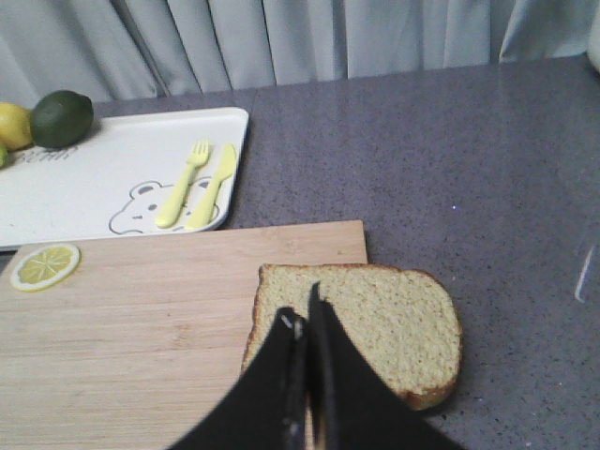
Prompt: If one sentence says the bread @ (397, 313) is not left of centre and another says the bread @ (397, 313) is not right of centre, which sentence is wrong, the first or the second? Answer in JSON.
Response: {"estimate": "the second"}

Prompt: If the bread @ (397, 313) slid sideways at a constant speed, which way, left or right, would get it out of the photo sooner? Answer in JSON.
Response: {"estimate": "right"}

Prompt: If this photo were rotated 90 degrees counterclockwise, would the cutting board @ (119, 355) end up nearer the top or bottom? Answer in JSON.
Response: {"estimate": "bottom"}

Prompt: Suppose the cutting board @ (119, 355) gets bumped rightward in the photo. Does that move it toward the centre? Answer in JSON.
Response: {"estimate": "yes"}

